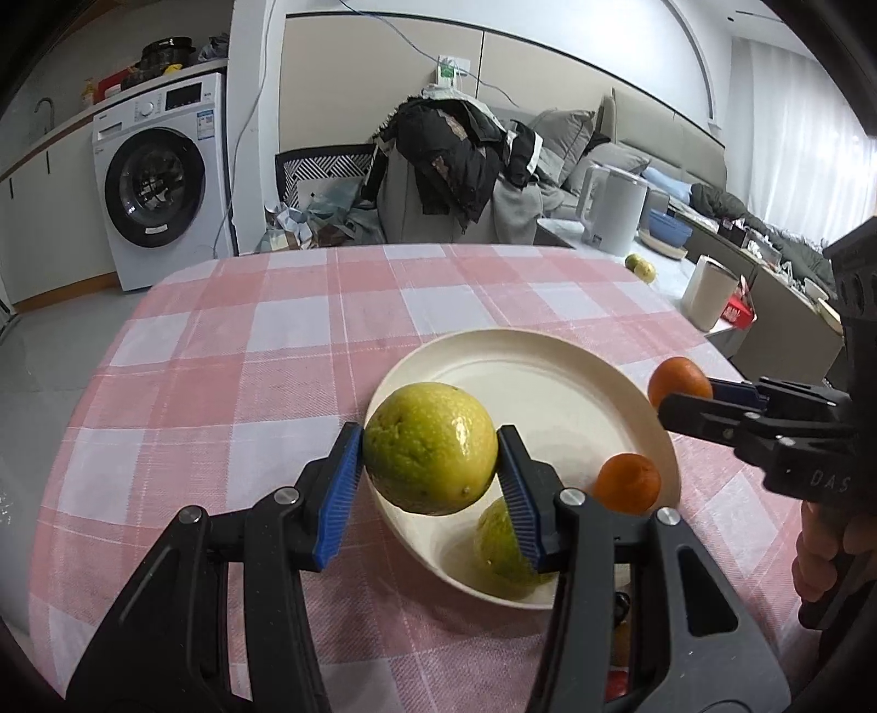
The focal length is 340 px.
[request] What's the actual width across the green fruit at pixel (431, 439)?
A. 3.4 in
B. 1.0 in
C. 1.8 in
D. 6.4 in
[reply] C. 1.8 in
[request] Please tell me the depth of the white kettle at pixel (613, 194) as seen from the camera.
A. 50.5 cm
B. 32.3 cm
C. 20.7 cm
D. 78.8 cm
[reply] D. 78.8 cm
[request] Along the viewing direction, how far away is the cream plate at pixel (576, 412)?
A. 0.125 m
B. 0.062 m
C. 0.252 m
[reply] C. 0.252 m
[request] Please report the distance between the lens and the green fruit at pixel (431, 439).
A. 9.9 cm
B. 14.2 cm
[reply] A. 9.9 cm
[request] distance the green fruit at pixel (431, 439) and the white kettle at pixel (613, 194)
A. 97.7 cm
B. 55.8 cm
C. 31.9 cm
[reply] A. 97.7 cm
